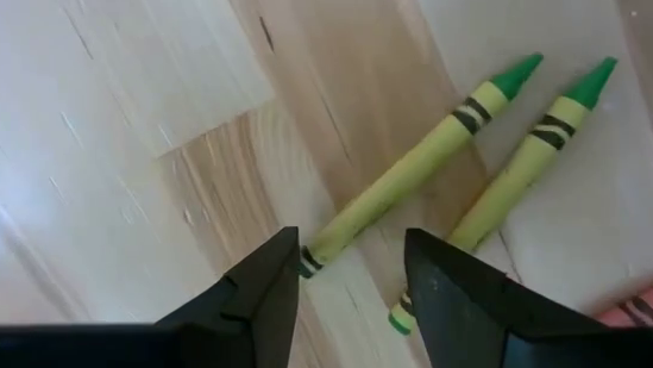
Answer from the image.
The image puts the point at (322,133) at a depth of 4.2 in.
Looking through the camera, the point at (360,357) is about 5.0 in away.
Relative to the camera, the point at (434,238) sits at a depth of 3.9 in.
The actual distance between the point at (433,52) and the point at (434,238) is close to 1.9 in.
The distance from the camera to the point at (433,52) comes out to 4.0 in.
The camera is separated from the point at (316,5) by 3.9 in.
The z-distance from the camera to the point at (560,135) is 4.0 in.
